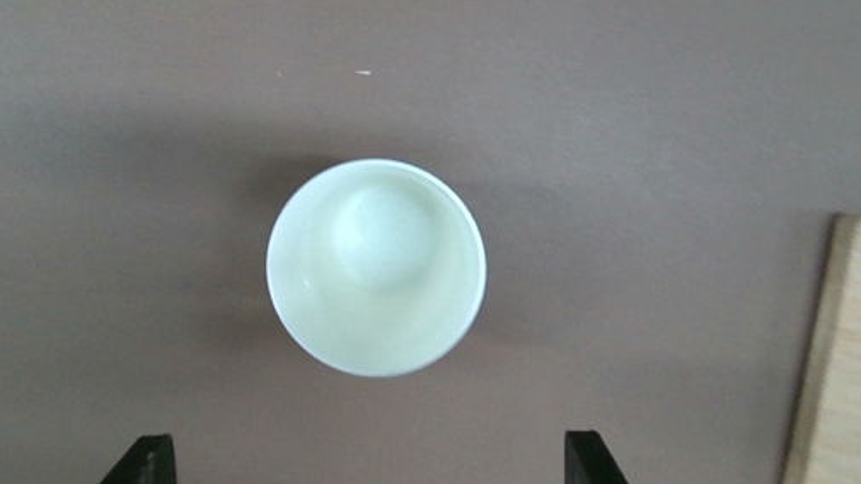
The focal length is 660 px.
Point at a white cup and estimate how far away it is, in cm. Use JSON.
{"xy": [377, 251], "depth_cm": 30.8}
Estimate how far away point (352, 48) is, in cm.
30.3
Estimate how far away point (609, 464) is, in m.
0.130
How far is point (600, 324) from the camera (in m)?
0.310
